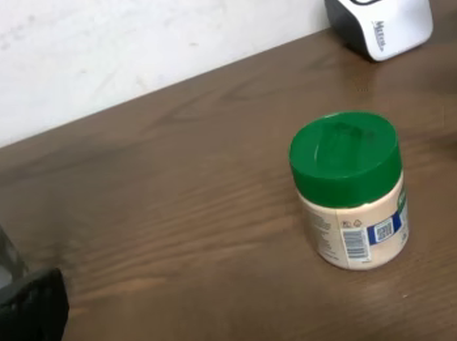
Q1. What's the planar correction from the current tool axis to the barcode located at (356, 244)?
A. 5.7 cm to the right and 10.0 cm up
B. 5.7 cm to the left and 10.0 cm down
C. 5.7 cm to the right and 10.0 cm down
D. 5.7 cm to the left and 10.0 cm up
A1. C.

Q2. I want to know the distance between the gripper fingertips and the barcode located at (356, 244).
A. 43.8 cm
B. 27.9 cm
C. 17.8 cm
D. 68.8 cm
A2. C.

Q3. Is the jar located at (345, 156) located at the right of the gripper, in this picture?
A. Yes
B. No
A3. A.

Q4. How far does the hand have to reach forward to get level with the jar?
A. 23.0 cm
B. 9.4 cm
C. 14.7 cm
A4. C.

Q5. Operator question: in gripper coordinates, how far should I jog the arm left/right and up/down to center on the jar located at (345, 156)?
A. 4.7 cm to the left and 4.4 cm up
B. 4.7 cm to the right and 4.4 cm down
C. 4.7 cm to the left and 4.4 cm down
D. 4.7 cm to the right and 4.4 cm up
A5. B.

